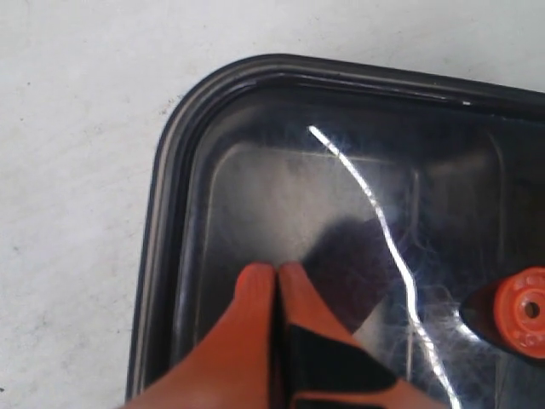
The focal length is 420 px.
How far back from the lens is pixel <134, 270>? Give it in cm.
16.3 centimeters
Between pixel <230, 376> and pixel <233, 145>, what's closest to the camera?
pixel <230, 376>
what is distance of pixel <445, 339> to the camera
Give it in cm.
15.9 centimeters
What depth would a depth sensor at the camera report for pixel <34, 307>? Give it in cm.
15.6 centimeters
